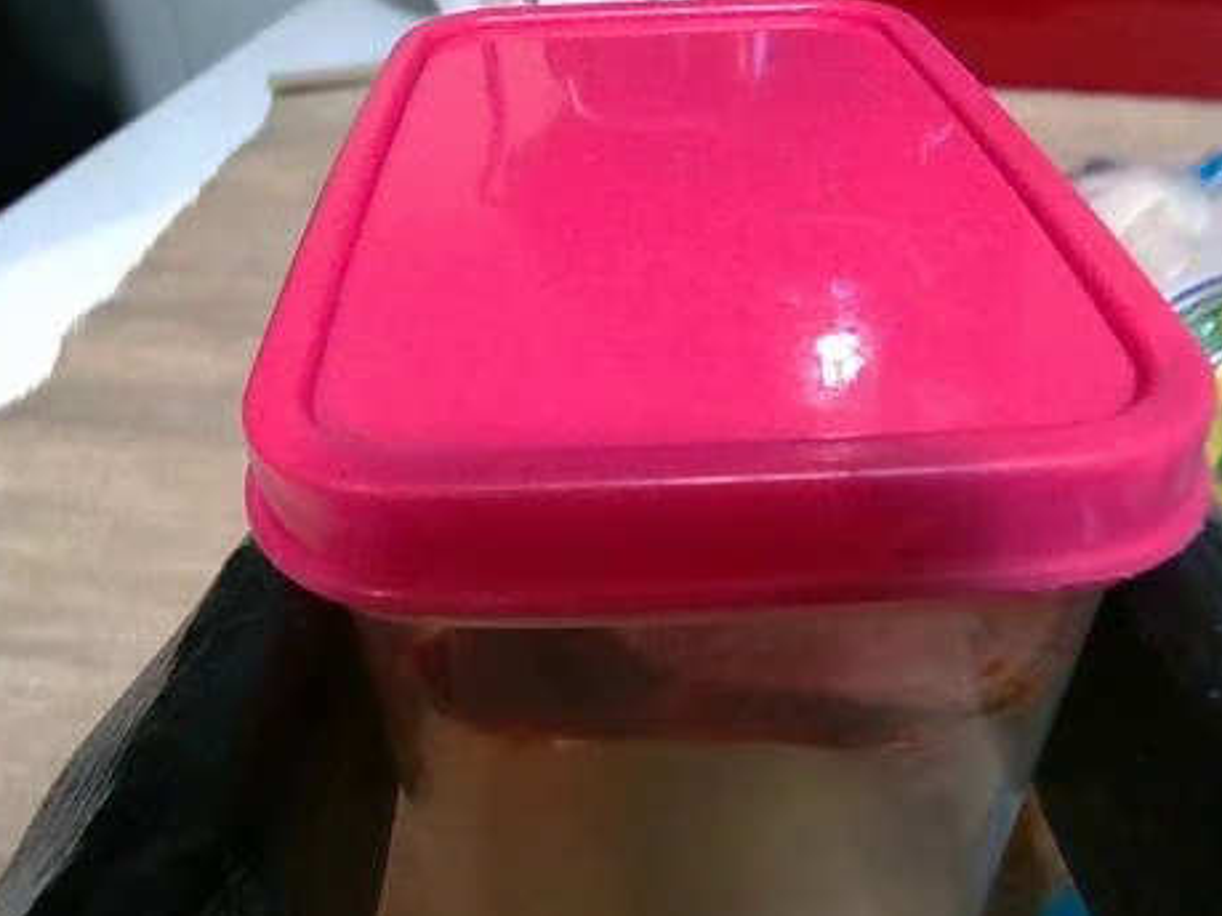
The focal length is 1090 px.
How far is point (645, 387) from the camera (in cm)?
6.8
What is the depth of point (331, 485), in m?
0.06
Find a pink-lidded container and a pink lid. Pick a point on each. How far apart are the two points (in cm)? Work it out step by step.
Pink-lidded container: at (720, 416), depth ≈ 6.5 cm
Pink lid: at (685, 310), depth ≈ 7.6 cm
Difference in the image plane ≈ 0.7 cm
Depth difference = 7.6 - 6.5 = 1.1 cm
Straight-line distance = √(difference in the image plane² + depth difference²) = √(0.7² + 1.1²) = 1.3 cm
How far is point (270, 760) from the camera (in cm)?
6.2
